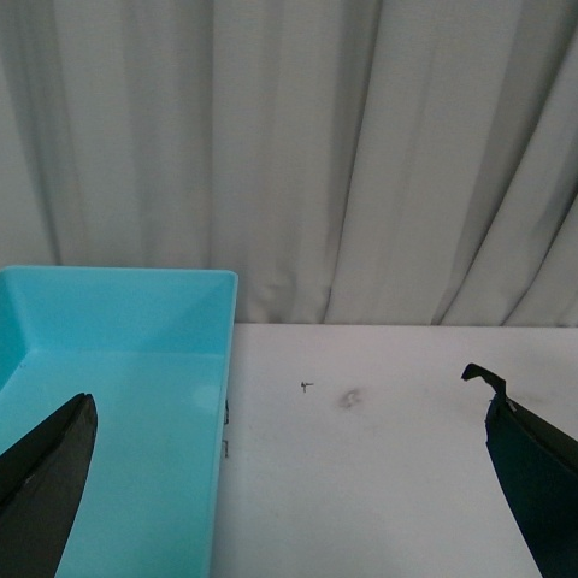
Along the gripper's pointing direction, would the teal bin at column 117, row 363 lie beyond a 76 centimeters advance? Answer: No
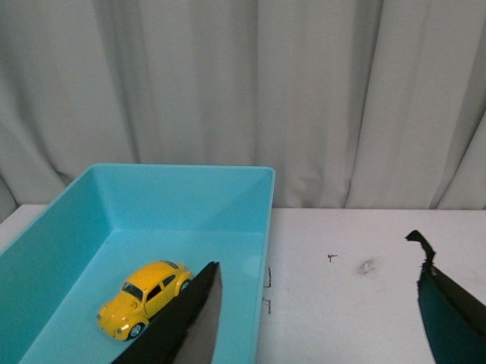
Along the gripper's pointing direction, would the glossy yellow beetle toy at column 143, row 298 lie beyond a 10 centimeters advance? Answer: Yes
